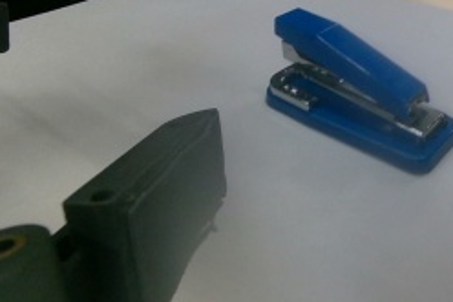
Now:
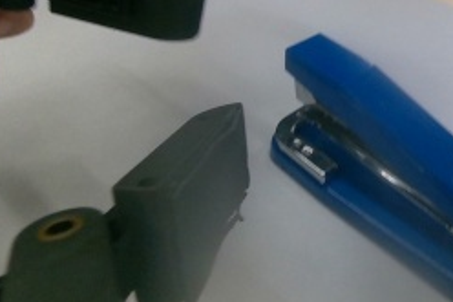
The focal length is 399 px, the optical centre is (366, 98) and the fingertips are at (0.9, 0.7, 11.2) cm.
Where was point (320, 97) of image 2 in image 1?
[300, 49]
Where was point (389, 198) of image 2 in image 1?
[358, 113]
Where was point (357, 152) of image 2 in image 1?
[333, 88]
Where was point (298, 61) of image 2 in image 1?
[284, 24]
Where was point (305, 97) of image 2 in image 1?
[290, 53]
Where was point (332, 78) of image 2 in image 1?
[308, 32]
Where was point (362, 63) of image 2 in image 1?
[330, 22]
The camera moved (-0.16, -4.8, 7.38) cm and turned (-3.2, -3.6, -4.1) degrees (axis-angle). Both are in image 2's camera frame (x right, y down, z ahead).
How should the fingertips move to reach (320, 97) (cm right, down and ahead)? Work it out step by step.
Same point in image 1: (300, 49)
Lens distortion: small
Corrected for the turn = (300, 49) rotated by (3.2, 3.6, 4.1) degrees = (330, 23)
Parallax in y = 23 - 97 = -74 px
Pixels from centre = 23 - 98 = -75 px
Depth = (focal length * move down - pixels from centre * move ahead) / parallax = (399 * (-4.8) - (-75) * 7.38) / (-74) = (-1915.2 - (-553.5)) / (-74) = -1361.7 / (-74) = 18.4 cm
Right of the camera = (x - centre x) * depth / focal length = (320 - 366) * 18.4 / 399 = -2.1 cm
Down from the camera = (y - centre y) * depth / focal length = (97 - 98) * 18.4 / 399 = 0.0 cm
From the fingertips = (right, down, depth) - fingertips = (-2.1, 0.0, 18.4) - (0.9, 0.7, 11.2) = (-3.0, -0.7, 7.2) cm
Would closing now pinch that exact spot? no
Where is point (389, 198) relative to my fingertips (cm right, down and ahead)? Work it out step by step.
Same point in image 1: (358, 113)
Lens distortion: small
Corrected for the turn = (358, 113) rotated by (3.2, 3.6, 4.1) degrees = (383, 91)
Parallax in y = 91 - 198 = -107 px
Pixels from centre = 91 - 98 = -7 px
Depth = (focal length * move down - pixels from centre * move ahead) / parallax = (399 * (-4.8) - (-7) * 7.38) / (-107) = (-1915.2 - (-51.66)) / (-107) = -1863.54 / (-107) = 17.4 cm
Right of the camera = (x - centre x) * depth / focal length = (389 - 366) * 17.4 / 399 = 1.0 cm
Down from the camera = (y - centre y) * depth / focal length = (198 - 98) * 17.4 / 399 = 4.4 cm
From the fingertips = (right, down, depth) - fingertips = (1.0, 4.4, 17.4) - (0.9, 0.7, 11.2) = (0.1, 3.7, 6.2) cm
Would closing now pinch that exact spot? no
